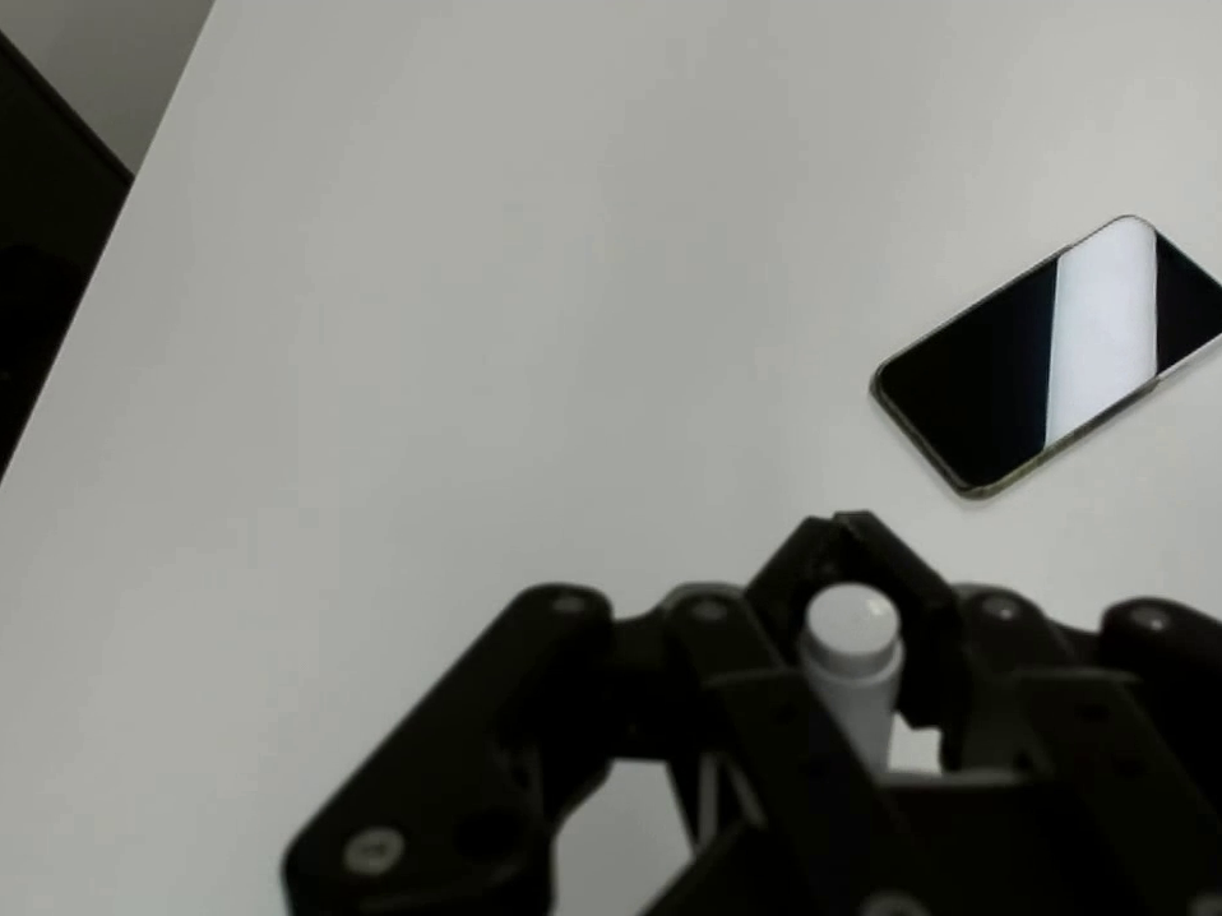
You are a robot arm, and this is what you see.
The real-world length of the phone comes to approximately 15 cm.
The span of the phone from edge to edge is 8 cm.
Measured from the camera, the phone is 40 cm away.
